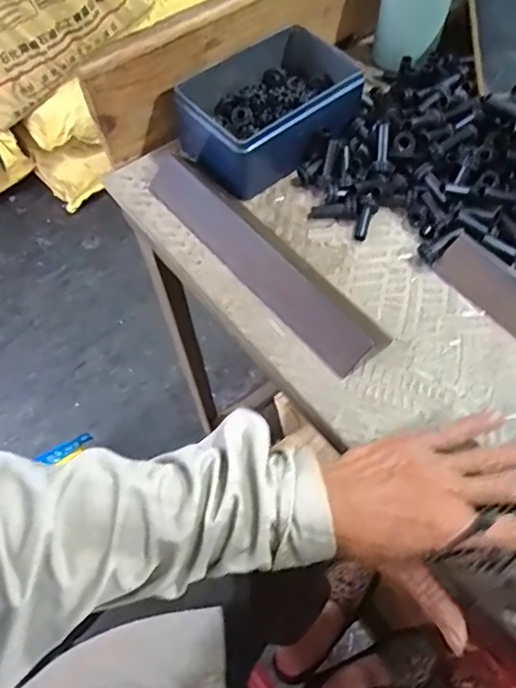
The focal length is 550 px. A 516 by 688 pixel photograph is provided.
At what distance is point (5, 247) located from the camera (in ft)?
5.254

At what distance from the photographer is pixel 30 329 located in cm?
143.6

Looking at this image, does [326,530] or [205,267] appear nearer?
[326,530]

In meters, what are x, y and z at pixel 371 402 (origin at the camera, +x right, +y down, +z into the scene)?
(0.080, 0.040, 0.384)

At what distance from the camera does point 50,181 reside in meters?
1.594

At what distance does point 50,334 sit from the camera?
1420mm

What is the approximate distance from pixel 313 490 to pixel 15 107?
4.669 ft

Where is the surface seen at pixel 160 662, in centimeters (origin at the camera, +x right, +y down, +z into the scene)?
(-8.4, 27.2, 48.0)

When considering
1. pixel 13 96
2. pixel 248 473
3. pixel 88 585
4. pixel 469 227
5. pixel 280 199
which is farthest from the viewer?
pixel 13 96

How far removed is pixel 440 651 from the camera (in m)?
0.878

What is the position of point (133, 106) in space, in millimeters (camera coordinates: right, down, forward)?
(-105, -200, 464)

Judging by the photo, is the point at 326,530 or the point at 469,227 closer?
the point at 326,530

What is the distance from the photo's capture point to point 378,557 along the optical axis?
1.047ft

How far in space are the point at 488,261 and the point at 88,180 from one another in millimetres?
1372

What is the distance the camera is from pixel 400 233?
1.505ft

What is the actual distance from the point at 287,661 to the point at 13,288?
3.684ft

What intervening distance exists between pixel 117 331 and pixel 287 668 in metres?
0.853

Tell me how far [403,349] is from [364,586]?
62.7cm

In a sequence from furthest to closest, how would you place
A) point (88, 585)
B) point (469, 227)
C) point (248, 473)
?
point (469, 227) > point (248, 473) > point (88, 585)

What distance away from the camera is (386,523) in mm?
314

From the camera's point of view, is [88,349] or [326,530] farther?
[88,349]

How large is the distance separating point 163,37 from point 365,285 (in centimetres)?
25.5

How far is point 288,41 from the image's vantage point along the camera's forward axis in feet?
1.710
